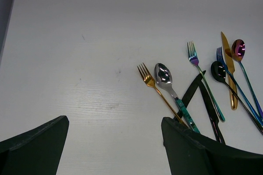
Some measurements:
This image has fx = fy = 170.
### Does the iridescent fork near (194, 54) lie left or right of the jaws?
right

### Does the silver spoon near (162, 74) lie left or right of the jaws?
right

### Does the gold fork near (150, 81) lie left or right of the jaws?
right

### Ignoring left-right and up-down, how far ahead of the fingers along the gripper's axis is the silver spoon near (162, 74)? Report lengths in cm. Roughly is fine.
22 centimeters

